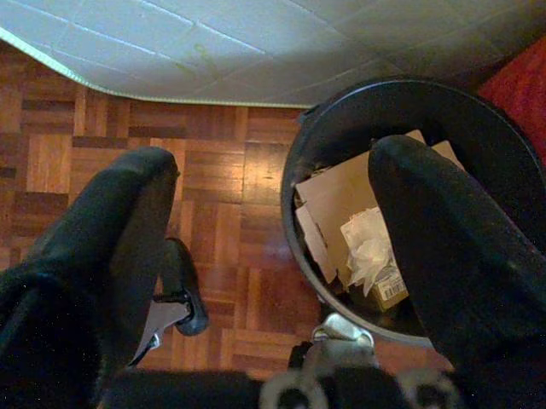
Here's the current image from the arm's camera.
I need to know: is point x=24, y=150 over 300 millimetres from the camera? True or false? true
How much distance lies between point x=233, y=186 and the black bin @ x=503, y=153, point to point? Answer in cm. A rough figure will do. 44 centimetres
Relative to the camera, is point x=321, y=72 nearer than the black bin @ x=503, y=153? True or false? false
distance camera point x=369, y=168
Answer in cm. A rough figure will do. 10 centimetres
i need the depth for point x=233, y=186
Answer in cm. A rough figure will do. 67 centimetres
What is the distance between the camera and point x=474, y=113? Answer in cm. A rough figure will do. 38 centimetres
